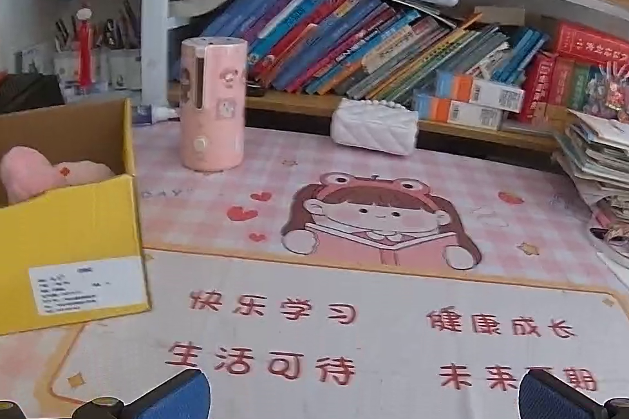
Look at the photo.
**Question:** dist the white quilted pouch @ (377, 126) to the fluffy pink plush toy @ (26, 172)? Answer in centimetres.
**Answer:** 47.8

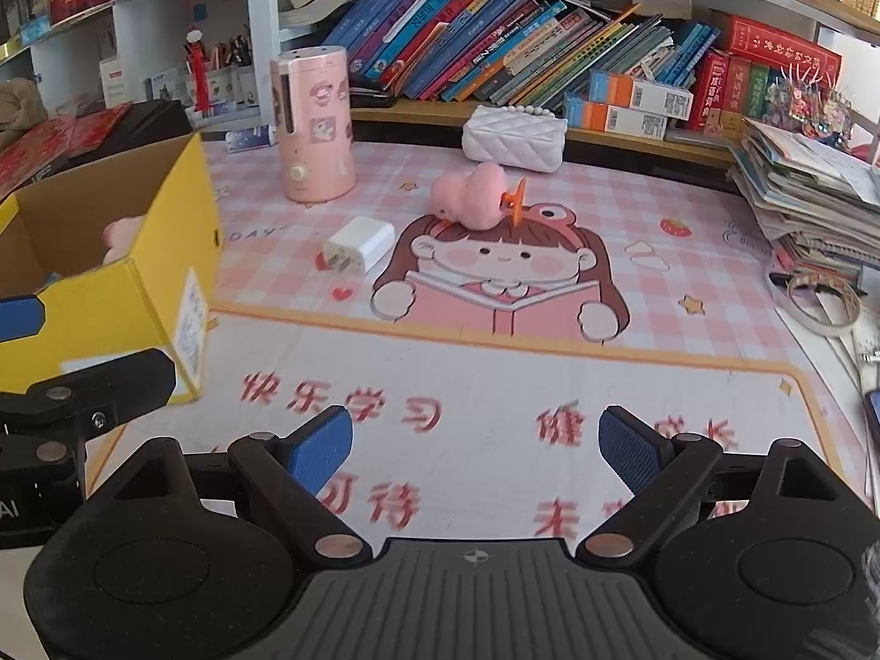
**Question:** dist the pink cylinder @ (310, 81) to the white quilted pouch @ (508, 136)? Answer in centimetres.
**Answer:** 24.2

